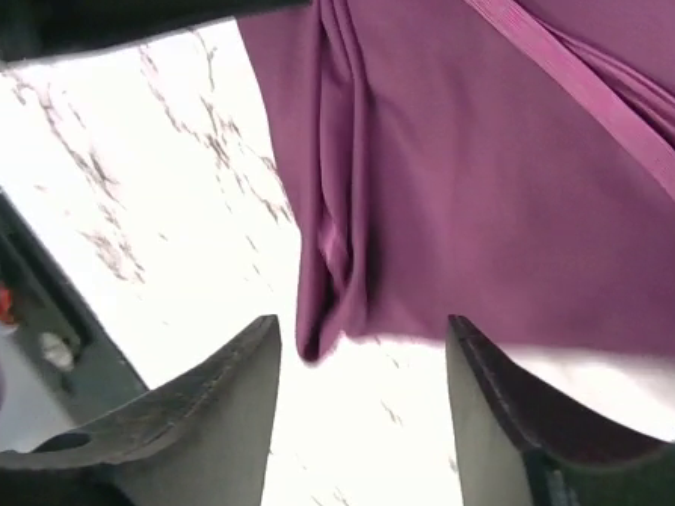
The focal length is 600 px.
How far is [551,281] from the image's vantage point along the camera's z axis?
0.556 ft

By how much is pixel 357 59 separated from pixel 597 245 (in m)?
0.089

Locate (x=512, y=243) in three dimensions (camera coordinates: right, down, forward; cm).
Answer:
(5.3, -0.3, 17.4)

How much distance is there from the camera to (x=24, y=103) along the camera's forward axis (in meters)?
0.321

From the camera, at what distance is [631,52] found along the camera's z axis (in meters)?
0.138

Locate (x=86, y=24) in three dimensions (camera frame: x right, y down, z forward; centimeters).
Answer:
(-6.0, -5.5, 14.6)

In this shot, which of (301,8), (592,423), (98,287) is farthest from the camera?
(98,287)

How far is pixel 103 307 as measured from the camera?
366 millimetres

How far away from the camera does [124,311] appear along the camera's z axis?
35.2cm

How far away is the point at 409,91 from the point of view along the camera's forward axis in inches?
7.05

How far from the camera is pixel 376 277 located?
0.213 m

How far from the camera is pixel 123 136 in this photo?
28.0 centimetres

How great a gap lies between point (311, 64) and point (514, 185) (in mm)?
72

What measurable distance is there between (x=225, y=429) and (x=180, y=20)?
0.112 metres

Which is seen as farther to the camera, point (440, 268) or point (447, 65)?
point (440, 268)

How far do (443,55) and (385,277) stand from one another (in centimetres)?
8.0

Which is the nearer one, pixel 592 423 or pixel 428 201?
pixel 592 423

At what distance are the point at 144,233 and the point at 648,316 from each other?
235mm

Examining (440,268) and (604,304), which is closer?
(604,304)

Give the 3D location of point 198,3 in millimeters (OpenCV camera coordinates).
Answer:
(-37, -66, 160)

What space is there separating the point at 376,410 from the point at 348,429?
0.083 ft

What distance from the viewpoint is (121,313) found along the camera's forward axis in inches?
14.00

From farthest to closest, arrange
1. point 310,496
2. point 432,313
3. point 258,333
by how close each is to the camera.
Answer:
point 310,496, point 432,313, point 258,333
